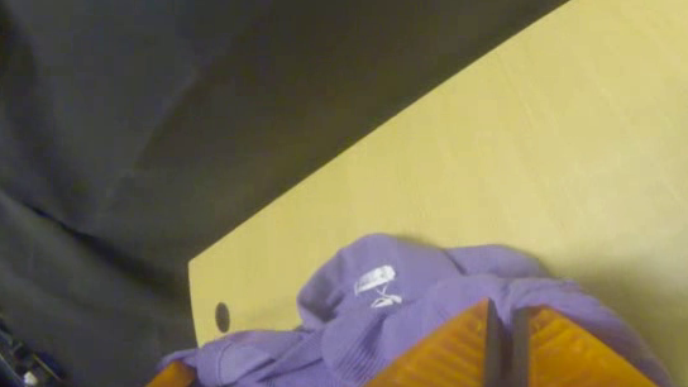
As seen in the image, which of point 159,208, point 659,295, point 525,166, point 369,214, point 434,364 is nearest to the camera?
point 434,364

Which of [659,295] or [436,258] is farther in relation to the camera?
[436,258]

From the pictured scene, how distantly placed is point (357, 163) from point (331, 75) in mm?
124

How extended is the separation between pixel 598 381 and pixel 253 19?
34.8 cm

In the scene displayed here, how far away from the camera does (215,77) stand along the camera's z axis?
37.7 cm

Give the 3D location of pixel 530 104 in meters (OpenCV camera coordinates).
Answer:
(0.153, -0.083, 0.301)

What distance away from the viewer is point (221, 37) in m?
0.329

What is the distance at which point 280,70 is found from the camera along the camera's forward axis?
0.369m

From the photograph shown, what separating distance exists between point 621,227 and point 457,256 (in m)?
0.129

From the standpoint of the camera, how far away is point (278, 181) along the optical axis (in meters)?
0.549

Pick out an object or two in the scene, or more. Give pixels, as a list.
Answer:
- purple garment (399, 309)

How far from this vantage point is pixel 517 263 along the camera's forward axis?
26.5cm

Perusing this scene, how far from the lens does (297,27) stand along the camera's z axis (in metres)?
0.321

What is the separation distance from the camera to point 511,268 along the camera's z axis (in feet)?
0.875

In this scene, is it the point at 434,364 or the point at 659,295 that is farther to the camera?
the point at 659,295

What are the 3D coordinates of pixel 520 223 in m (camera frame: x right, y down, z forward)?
(0.129, 0.028, 0.283)

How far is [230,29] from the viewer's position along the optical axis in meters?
0.322

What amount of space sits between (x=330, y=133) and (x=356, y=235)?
13.4 cm
